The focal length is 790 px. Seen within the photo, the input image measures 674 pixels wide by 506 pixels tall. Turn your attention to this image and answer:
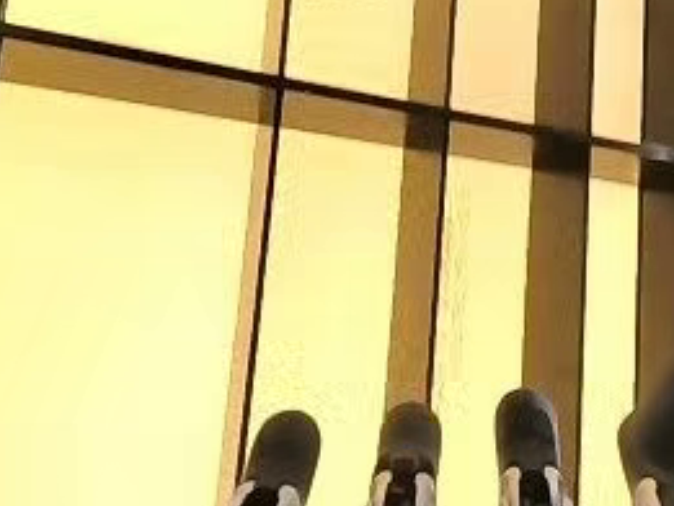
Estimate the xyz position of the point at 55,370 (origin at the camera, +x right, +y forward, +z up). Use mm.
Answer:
(-212, 663, -89)

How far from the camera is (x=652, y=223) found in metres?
0.82

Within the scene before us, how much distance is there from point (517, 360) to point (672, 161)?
0.860 ft

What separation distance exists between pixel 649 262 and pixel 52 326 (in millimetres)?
584

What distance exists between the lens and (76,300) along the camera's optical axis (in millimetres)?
670

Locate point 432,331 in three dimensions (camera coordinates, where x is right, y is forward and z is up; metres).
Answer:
(0.095, 0.748, -0.073)

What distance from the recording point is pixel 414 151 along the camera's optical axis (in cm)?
75.0

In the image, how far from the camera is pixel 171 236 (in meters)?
0.69

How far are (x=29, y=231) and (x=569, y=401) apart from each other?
51.2 cm

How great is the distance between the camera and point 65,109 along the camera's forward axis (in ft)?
2.22

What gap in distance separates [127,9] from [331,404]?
1.249ft

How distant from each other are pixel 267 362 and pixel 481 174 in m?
0.28

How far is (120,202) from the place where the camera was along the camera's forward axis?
68.2 centimetres

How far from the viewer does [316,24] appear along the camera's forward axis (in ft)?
2.40

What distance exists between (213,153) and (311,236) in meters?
0.11

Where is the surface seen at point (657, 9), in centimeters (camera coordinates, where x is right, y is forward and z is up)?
(36.4, 84.4, 27.8)

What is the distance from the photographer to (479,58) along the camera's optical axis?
780 millimetres

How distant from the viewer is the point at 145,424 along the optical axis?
2.214 feet
